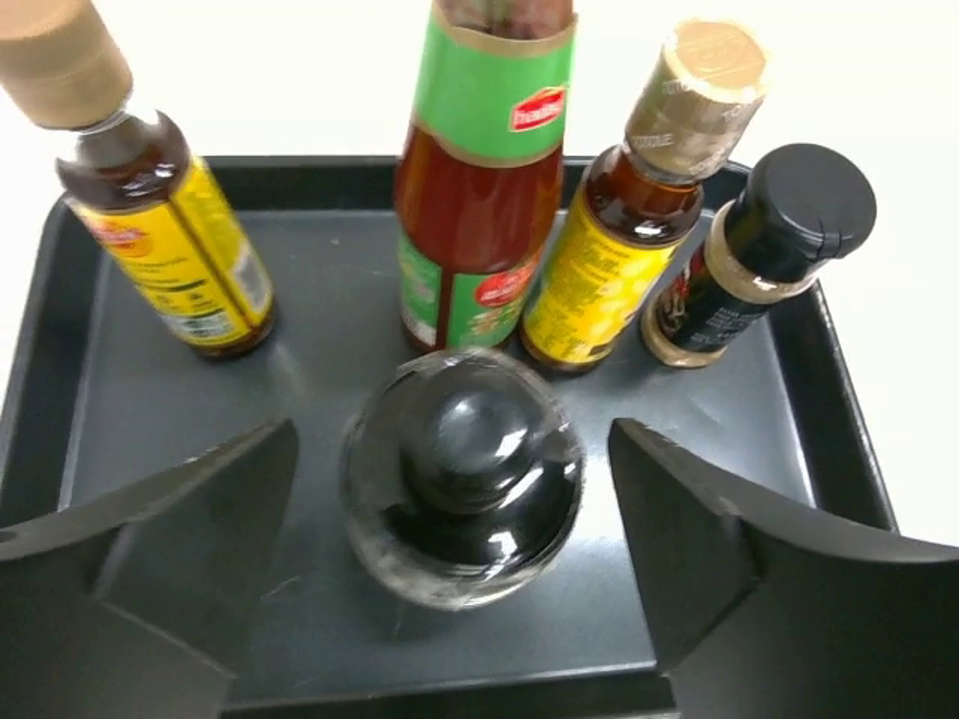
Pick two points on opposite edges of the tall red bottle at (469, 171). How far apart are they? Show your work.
Physical size ≈ 4.6 cm
Opposite edges: (399, 165), (562, 180)
Apparent size = sqrt((562 - 399)^2 + (180 - 165)^2) = 164 px
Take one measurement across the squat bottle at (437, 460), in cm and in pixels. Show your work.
Physical size ≈ 5.6 cm
Opposite edges: (370, 402), (552, 559)
Apparent size = sqrt((552 - 370)^2 + (559 - 402)^2) = 240 px
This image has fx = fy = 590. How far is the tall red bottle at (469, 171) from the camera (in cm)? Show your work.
Depth = focal length * physical size / apparent size = 590 * 4.6 / 164 = 16.5 cm
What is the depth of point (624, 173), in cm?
16.1
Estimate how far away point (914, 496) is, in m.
0.260
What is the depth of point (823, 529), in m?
0.075
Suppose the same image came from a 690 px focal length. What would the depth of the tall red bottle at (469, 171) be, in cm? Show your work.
Depth = focal length * physical size / apparent size = 690 * 4.6 / 164 = 19.4 cm
